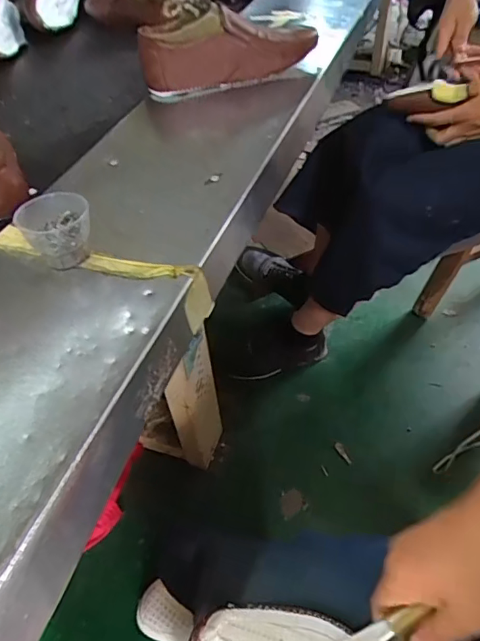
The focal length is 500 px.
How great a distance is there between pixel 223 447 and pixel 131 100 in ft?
2.294

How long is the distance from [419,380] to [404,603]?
2.898ft

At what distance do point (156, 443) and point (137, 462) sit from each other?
0.097m

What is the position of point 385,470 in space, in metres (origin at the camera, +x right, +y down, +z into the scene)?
(0.305, 0.315, 1.044)

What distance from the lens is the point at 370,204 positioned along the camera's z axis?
83.8 centimetres

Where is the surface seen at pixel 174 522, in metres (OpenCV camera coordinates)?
(-0.130, 0.401, 0.995)

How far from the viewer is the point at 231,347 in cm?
120.3

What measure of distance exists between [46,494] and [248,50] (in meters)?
0.640

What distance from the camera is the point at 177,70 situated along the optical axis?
68.9 cm

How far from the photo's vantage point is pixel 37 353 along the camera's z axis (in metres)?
0.399

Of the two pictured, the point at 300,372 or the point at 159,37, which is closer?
the point at 159,37

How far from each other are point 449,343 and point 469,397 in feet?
0.517

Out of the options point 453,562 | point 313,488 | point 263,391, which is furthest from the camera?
point 263,391

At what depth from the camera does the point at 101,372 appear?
383 millimetres

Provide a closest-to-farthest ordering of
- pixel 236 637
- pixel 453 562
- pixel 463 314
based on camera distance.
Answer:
1. pixel 453 562
2. pixel 236 637
3. pixel 463 314

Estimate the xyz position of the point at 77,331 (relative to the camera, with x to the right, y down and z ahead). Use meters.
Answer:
(-0.135, 0.009, 0.415)

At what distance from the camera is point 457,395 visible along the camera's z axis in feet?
3.754

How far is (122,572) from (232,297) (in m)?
0.763

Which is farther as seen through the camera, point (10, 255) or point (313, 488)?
point (313, 488)

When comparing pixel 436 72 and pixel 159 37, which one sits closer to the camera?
pixel 159 37

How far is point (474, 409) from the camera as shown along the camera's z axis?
3.702 ft

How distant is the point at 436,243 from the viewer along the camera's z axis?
0.881 m

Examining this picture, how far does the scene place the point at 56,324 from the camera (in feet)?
1.375
